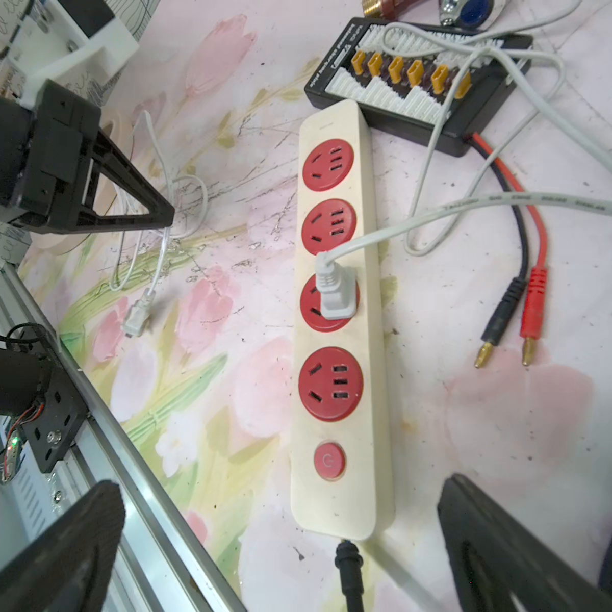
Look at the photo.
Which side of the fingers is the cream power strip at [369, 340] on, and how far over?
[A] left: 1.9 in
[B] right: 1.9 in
B
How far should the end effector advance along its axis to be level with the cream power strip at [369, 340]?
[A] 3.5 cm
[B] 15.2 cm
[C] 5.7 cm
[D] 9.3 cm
D
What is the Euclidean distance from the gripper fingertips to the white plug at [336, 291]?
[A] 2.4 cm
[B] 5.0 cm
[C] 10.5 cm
C
